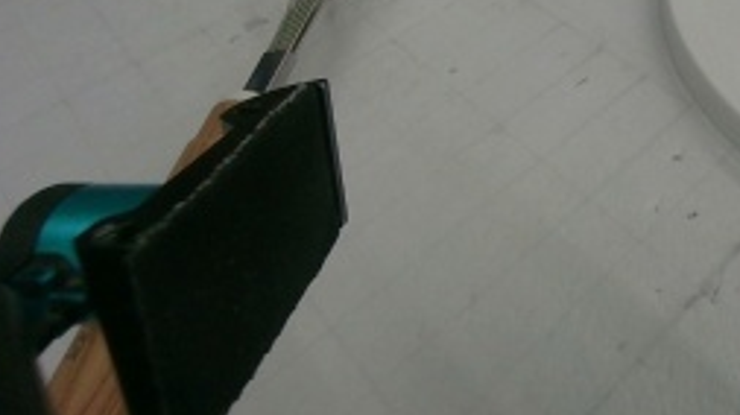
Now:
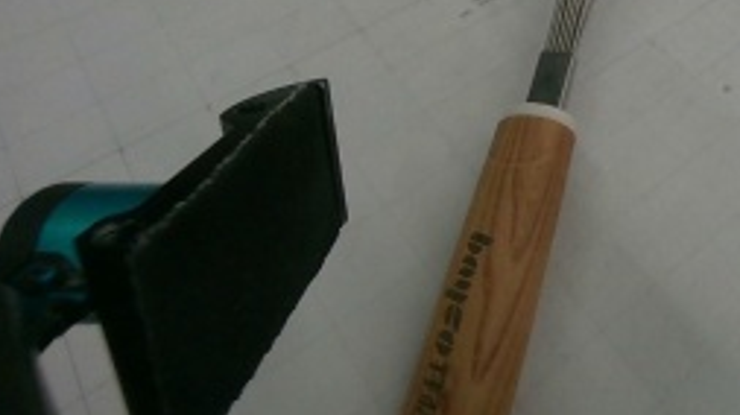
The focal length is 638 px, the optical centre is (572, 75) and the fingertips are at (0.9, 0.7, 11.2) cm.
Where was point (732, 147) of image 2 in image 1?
[446, 117]
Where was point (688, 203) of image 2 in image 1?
[396, 166]
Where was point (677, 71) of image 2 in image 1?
[410, 61]
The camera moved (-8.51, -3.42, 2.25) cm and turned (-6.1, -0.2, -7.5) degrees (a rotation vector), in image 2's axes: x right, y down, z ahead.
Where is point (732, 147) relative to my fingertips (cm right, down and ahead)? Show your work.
Same point in image 1: (446, 117)
Lens distortion: small
Corrected for the turn = (446, 117) rotated by (6.1, 0.2, 7.5) degrees = (448, 33)
Parallax in x = 448 - 732 = -284 px
Pixels from centre = 448 - 572 = -124 px
Depth = (focal length * move right - pixels from centre * move ahead) / parallax = (638 * (-8.51) - (-124) * 2.25) / (-284) = (-5429.38 - (-279)) / (-284) = -5150.38 / (-284) = 18.1 cm
Right of the camera = (x - centre x) * depth / focal length = (732 - 572) * 18.1 / 638 = 4.5 cm
Down from the camera = (y - centre y) * depth / focal length = (147 - 75) * 18.1 / 638 = 2.0 cm
Offset = (right, down, depth) - fingertips = (4.5, 2.0, 18.1) - (0.9, 0.7, 11.2) = (3.6, 1.3, 6.9) cm
Between the fingers? no
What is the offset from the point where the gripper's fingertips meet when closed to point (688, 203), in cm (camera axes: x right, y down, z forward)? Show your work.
Same point in image 1: (396, 166)
Lens distortion: small
Corrected for the turn = (396, 166) rotated by (6.1, 0.2, 7.5) degrees = (394, 74)
Parallax in x = 394 - 688 = -294 px
Pixels from centre = 394 - 572 = -178 px
Depth = (focal length * move right - pixels from centre * move ahead) / parallax = (638 * (-8.51) - (-178) * 2.25) / (-294) = (-5429.38 - (-400.5)) / (-294) = -5028.88 / (-294) = 17.1 cm
Right of the camera = (x - centre x) * depth / focal length = (688 - 572) * 17.1 / 638 = 3.1 cm
Down from the camera = (y - centre y) * depth / focal length = (203 - 75) * 17.1 / 638 = 3.4 cm
Offset = (right, down, depth) - fingertips = (3.1, 3.4, 17.1) - (0.9, 0.7, 11.2) = (2.2, 2.7, 5.9) cm
Between the fingers? no
